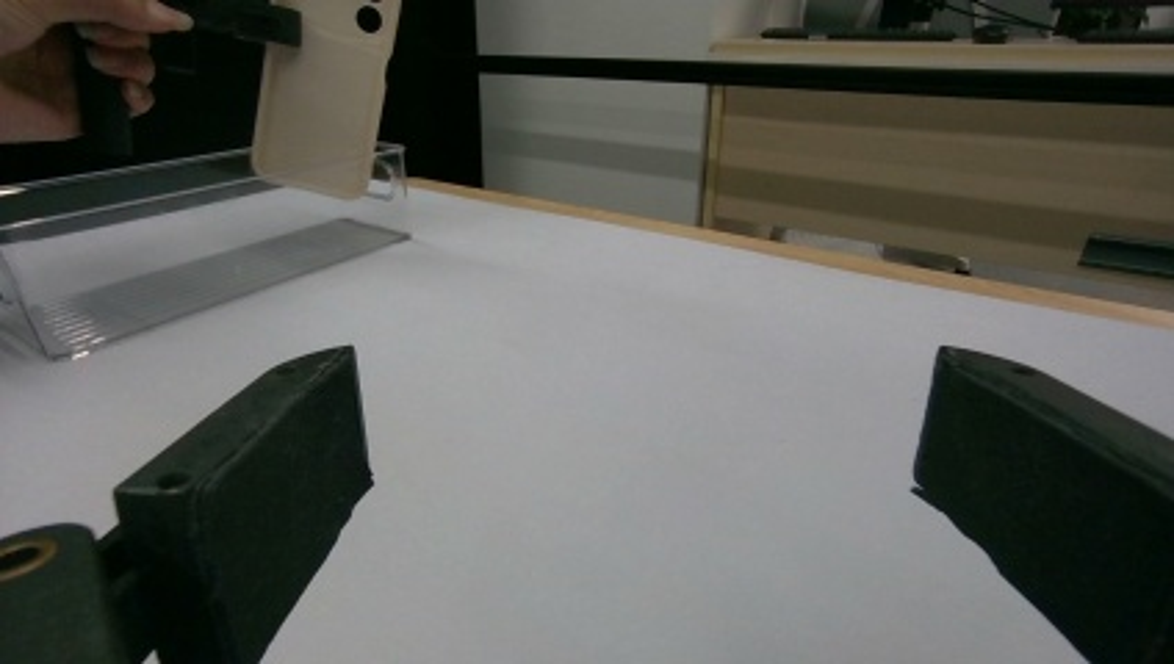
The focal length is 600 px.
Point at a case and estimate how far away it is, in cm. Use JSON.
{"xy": [325, 92], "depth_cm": 41.8}
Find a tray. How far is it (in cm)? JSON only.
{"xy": [170, 264], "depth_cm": 35.2}
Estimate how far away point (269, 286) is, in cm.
40.5
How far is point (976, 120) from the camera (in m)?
1.191
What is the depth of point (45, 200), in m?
0.299
